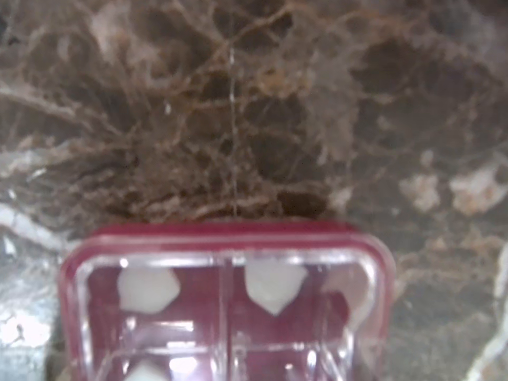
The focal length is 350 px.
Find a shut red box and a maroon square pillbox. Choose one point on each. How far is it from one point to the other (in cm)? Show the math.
Shut red box: pixel (225, 331), depth ≈ 8.9 cm
Maroon square pillbox: pixel (225, 369), depth ≈ 9.2 cm
Offset in the image plane ≈ 1.1 cm
Depth offset = 9.2 − 8.9 = 0.3 cm
Straight-line distance = √(offset in the image plane² + depth offset²) = √(1.1² + 0.3²) = 1.1 cm
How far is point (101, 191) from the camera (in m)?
0.08
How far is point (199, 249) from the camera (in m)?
0.07
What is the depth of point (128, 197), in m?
0.09
